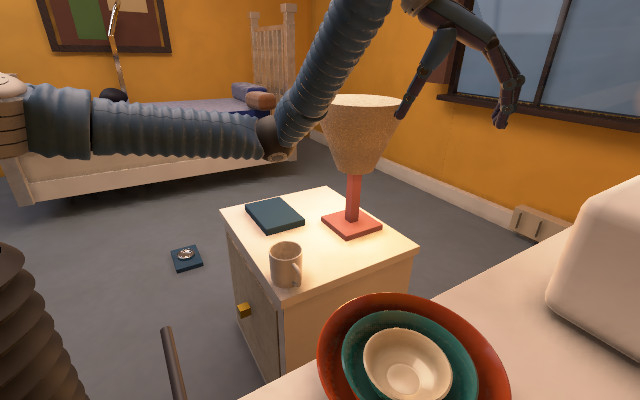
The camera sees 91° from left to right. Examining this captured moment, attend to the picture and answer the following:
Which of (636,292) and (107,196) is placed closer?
(636,292)

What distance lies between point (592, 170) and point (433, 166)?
1.161 meters

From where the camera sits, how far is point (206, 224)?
2312 mm

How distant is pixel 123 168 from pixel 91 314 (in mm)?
1254

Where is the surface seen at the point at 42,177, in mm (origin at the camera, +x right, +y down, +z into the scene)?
(-1913, -155, 2171)

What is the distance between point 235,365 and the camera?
4.236ft

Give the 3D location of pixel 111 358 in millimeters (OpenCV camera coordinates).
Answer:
(-867, 659, 1310)

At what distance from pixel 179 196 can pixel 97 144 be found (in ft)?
7.547

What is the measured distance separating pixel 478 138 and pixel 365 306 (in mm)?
2437

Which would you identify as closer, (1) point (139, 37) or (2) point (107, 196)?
(2) point (107, 196)

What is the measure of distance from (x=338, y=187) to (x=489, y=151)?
4.204 feet

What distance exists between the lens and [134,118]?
1.971 feet

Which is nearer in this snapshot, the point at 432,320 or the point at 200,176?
the point at 432,320

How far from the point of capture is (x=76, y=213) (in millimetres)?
2427

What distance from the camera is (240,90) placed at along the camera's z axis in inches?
119.22

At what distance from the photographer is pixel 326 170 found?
3390 mm

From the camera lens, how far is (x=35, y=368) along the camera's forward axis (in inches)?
19.45

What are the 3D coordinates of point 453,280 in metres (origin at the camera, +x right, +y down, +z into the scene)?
(0.761, 0.459, 1.796)

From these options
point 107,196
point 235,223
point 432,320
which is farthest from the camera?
point 107,196

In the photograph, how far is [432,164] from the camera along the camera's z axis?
286.5cm

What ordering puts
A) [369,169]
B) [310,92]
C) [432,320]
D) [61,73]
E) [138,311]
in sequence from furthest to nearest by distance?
[61,73], [138,311], [369,169], [310,92], [432,320]

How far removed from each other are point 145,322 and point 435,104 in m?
2.593

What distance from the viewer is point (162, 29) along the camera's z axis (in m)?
3.241
